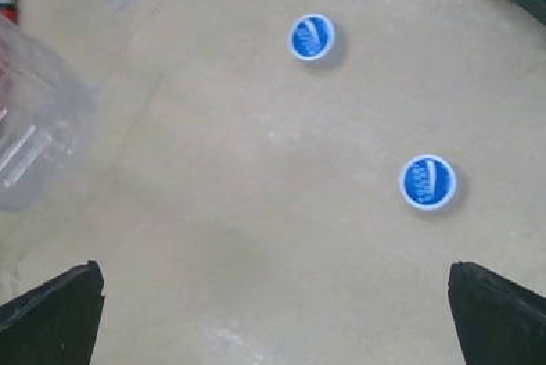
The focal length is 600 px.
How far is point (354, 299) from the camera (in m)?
0.331
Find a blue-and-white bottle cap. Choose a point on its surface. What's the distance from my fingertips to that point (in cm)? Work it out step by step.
Where the fingertips would meet: pixel (275, 281), depth ≈ 14.6 cm
Blue-and-white bottle cap: pixel (427, 174), depth ≈ 31.3 cm
Forward = object depth - fingertip depth = 31.3 - 14.6 = 16.7 cm
Right of the fingertips ≈ 7.6 cm
Down from the fingertips ≈ -1.4 cm
Distance = √(forward² + right² + down²) = √(16.7² + 7.6² + (-1.4)²) = 18.4 cm
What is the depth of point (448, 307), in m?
0.310
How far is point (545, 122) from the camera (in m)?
0.307
